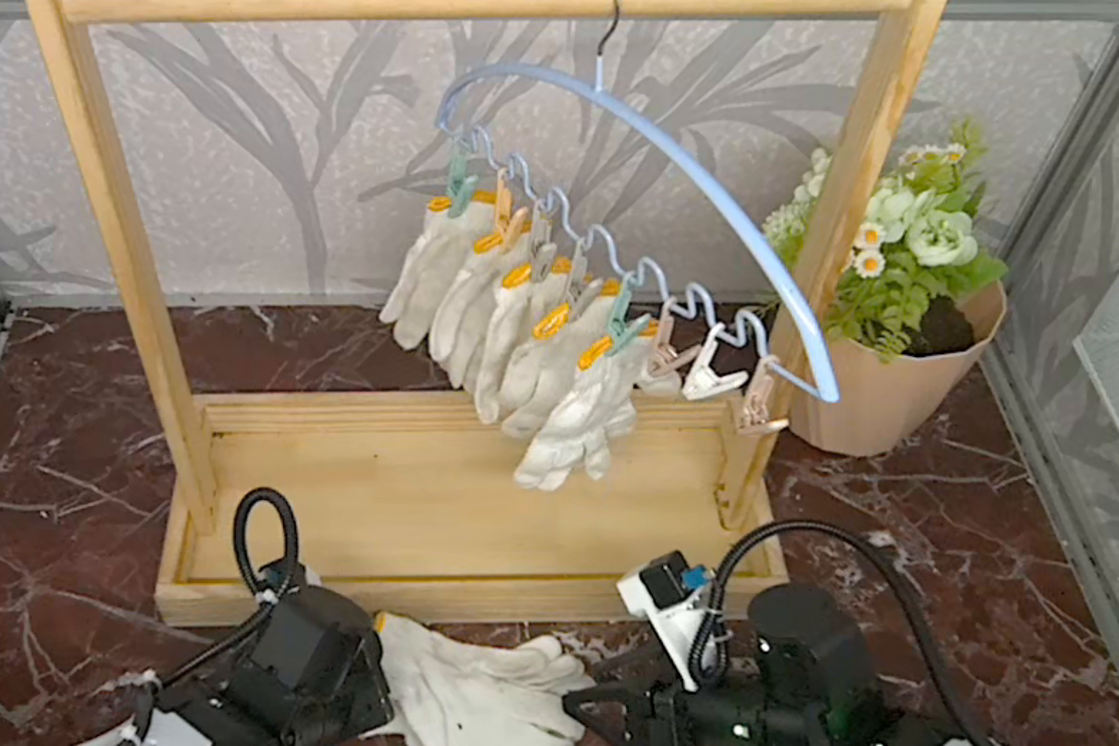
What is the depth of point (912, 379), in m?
0.98
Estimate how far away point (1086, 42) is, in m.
1.02
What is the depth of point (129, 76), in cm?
104.2
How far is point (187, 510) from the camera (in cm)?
99.2
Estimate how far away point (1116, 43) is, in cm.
100.5
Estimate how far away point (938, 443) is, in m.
1.10
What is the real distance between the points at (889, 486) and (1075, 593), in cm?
18.8
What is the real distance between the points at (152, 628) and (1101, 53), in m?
1.06
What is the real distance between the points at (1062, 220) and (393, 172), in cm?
72.8
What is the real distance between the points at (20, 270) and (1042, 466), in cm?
116.4
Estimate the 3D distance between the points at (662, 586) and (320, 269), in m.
0.65
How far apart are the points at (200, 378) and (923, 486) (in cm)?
77.2
